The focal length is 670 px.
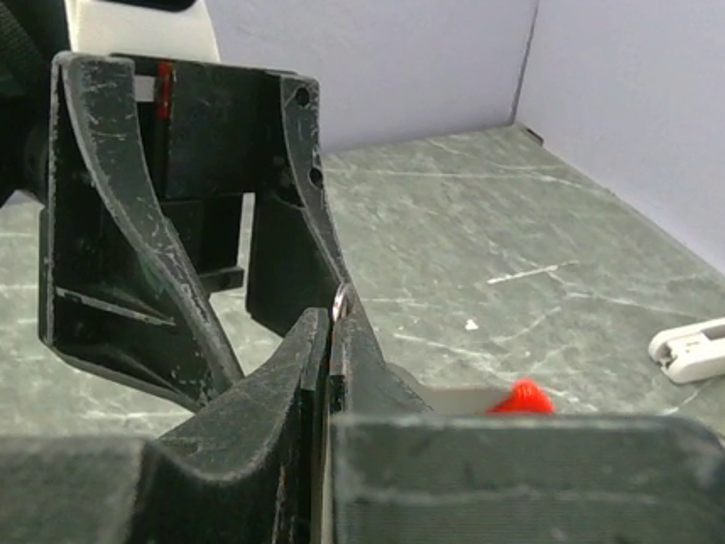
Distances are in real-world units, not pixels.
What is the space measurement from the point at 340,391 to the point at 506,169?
0.740 m

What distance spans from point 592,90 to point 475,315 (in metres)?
0.371

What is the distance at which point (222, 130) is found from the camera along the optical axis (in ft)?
0.825

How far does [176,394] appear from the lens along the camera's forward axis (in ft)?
0.680

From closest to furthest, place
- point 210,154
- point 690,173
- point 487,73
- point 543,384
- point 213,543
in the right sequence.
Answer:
point 213,543, point 210,154, point 543,384, point 690,173, point 487,73

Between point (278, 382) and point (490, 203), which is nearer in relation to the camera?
point (278, 382)

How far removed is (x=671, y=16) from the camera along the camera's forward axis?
2.190ft

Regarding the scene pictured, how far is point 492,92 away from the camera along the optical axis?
896 mm

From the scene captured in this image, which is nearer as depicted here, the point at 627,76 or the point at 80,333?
the point at 80,333

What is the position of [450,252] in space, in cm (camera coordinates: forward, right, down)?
(66.1, 8.7, -2.0)

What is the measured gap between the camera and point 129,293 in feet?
0.716

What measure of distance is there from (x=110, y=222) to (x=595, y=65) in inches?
27.65

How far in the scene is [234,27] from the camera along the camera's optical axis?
0.689 m

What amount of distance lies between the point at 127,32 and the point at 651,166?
65.3cm

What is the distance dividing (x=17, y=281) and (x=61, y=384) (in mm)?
140

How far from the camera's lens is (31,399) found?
19.06 inches

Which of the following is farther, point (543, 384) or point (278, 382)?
point (543, 384)

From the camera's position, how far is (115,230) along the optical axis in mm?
217

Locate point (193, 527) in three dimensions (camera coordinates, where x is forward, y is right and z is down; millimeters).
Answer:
(43, -11, 16)

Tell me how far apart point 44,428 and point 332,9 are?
51.2cm

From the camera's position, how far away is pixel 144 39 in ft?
0.763

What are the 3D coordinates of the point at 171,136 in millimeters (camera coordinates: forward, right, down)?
(237, -69, -49)

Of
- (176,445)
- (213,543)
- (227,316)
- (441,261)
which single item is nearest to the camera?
(213,543)
